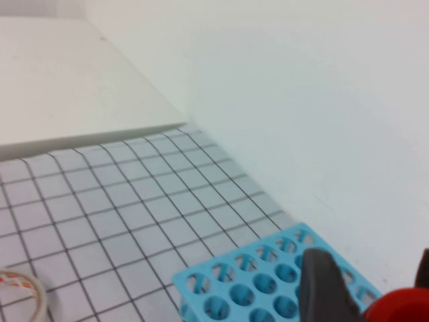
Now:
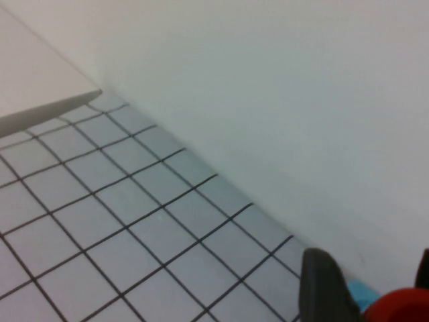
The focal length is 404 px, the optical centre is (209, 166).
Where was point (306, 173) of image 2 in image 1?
[292, 172]
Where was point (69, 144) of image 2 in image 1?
[165, 147]
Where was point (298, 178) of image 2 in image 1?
[289, 175]
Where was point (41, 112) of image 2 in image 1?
[151, 129]
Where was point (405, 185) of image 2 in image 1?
[336, 177]
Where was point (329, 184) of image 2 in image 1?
[303, 178]
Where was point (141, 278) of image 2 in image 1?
[194, 212]
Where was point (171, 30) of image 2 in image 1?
[231, 90]
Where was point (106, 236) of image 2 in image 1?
[179, 192]
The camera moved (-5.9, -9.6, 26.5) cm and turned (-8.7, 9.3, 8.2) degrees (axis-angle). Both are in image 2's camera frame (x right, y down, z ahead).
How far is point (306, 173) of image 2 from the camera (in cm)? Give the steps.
Match in image 1: (292, 172)
Lens distortion: small
With the camera's turn undone = (292, 172) rotated by (8.7, -9.3, -8.2) degrees = (222, 104)
Disparity in x = 222 - 306 = -84 px
Pixels from centre = 222 - 209 = 13 px
Depth = (focal length · move right - pixels from centre · move ahead) / disparity = (404 · (-5.9) - 13 · 26.5) / (-84) = (-2383.6 - 344.5) / (-84) = -2728.1 / (-84) = 32.5 cm
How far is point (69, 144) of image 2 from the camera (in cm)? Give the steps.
Match in image 1: (165, 147)
Lens distortion: small
With the camera's turn undone = (165, 147) rotated by (8.7, -9.3, -8.2) degrees = (89, 95)
Disparity in y = 95 - 144 = -49 px
Pixels from centre = 95 - 166 = -71 px
Depth = (focal length · move down - pixels from centre · move ahead) / disparity = (404 · (-9.6) - (-71) · 26.5) / (-49) = (-3878.4 - (-1881.5)) / (-49) = -1996.9 / (-49) = 40.8 cm
